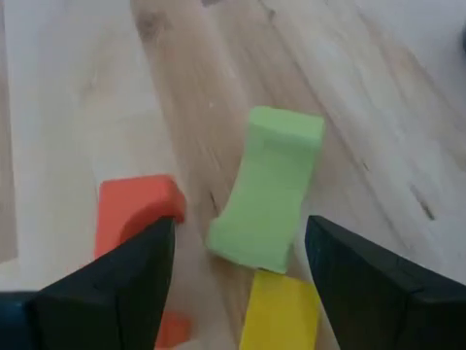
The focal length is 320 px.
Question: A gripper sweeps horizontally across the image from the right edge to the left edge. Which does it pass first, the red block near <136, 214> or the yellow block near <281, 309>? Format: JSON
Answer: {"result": "the yellow block"}

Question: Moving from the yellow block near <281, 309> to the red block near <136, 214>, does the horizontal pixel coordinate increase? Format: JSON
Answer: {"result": "no"}

